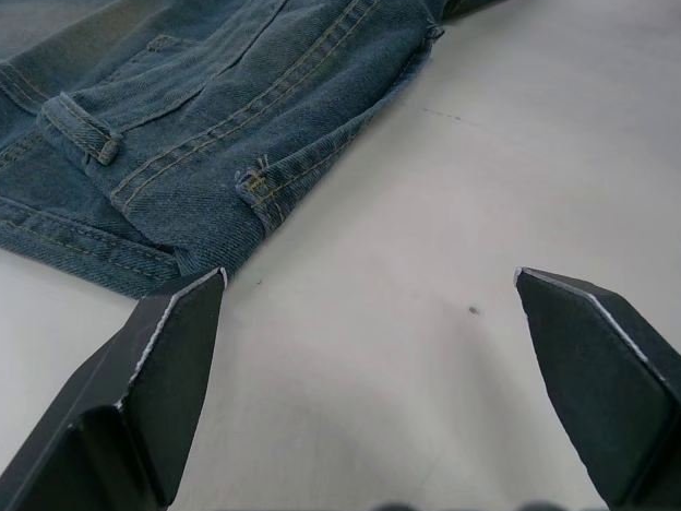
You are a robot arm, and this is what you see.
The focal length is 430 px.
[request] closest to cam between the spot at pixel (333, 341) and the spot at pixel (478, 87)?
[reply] spot at pixel (333, 341)
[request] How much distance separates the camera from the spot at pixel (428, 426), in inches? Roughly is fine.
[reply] 5
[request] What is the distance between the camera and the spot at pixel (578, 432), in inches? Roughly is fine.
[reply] 3
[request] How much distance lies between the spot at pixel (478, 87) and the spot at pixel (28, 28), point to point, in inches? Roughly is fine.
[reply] 12
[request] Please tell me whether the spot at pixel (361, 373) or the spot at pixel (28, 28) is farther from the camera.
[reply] spot at pixel (28, 28)
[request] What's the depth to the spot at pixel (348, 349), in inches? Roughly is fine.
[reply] 5
